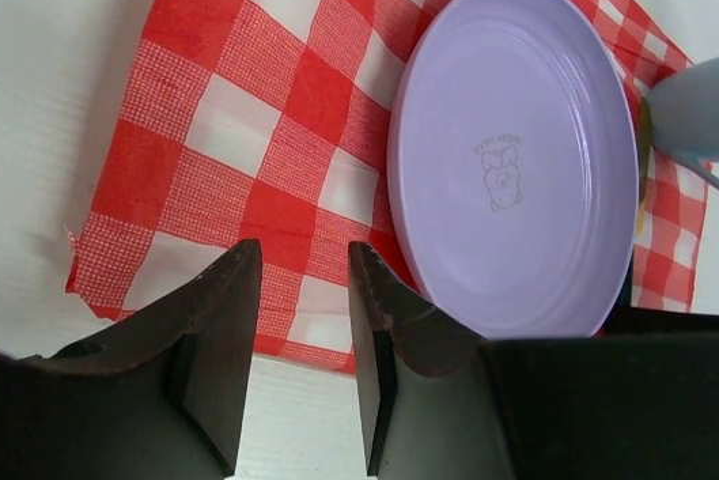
Suppose a robot drags the light blue mug a little to the left. Relative to the image, is that away from the centre or toward the centre? Answer: toward the centre
In normalised coordinates running from -1 at the left edge to +1 at the right edge, is the pale lilac plate at pixel (514, 154)'s horizontal coordinate positive or negative? Answer: positive
Which side edge of the image is the light blue mug close to, left or right? Answer: right
